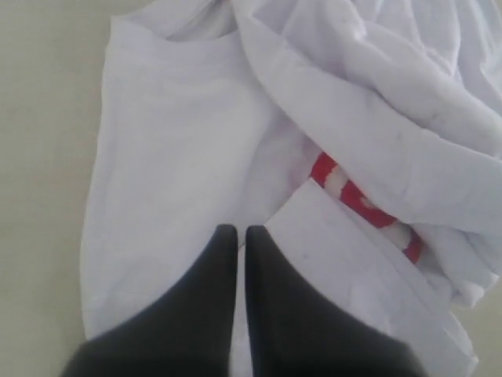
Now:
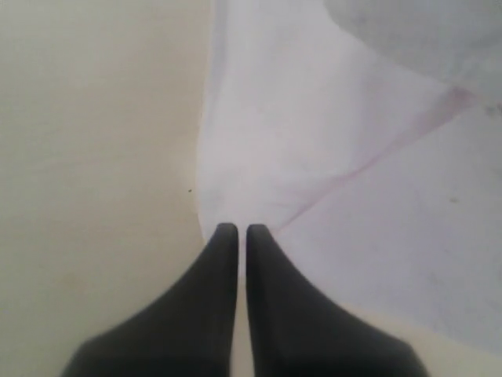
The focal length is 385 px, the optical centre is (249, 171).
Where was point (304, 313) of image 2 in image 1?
on the gripper
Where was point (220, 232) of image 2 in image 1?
on the gripper
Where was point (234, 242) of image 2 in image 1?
on the gripper
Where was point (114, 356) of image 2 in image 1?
on the gripper
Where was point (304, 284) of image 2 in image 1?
on the gripper
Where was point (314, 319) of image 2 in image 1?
on the gripper
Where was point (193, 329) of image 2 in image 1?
on the gripper
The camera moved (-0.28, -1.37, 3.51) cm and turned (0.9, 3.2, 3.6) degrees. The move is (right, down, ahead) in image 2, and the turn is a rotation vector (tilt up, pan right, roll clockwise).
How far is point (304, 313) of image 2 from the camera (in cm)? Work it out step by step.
In image 1: it moves with the camera, so can't triangulate
Estimated depth ≈ 6.7 cm
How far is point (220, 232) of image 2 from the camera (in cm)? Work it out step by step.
In image 1: it moves with the camera, so can't triangulate
Estimated depth ≈ 10.8 cm
